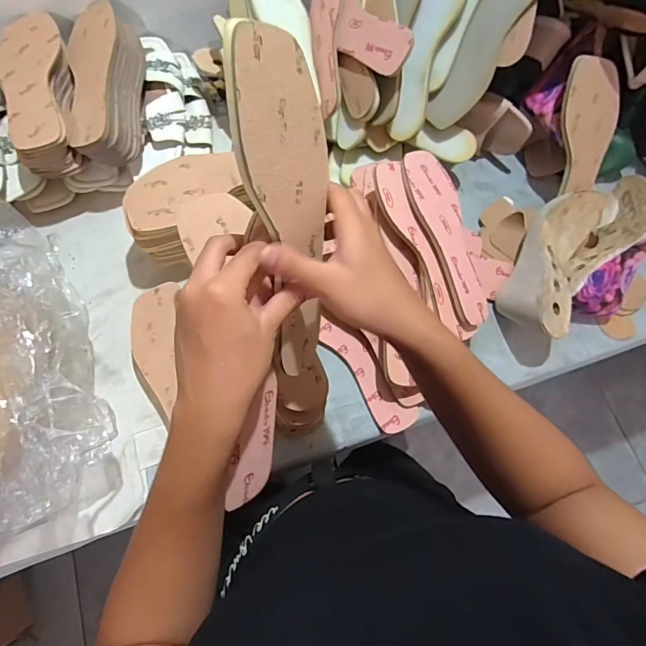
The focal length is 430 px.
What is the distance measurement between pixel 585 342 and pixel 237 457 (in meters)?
0.53

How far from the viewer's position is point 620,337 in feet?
2.11

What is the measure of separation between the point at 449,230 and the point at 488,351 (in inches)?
7.38

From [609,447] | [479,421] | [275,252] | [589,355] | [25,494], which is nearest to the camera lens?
[275,252]

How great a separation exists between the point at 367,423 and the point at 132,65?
0.59 m

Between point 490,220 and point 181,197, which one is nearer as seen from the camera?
point 181,197

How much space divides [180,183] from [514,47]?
470 millimetres

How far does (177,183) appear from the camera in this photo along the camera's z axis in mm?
507

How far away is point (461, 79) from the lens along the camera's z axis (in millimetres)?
585

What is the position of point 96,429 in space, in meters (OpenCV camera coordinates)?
(-0.236, 0.110, 0.434)

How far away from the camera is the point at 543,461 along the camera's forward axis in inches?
12.79

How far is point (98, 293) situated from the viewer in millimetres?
578

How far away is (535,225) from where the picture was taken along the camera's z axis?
62.7 centimetres

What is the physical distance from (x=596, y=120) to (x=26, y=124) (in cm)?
75.8

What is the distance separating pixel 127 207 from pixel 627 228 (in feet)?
2.28

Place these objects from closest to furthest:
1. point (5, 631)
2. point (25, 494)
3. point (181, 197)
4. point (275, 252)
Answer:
point (275, 252) < point (25, 494) < point (181, 197) < point (5, 631)

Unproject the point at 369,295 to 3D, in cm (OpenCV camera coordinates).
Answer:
(2.9, -1.9, 28.2)

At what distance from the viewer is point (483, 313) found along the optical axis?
54.6cm

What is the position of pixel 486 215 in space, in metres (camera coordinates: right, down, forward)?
(0.250, -0.168, 0.676)

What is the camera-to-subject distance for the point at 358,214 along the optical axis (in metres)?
0.30

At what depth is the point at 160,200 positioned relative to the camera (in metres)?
0.50

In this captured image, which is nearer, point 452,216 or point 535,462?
point 535,462

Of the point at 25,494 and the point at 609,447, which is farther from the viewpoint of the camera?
the point at 609,447
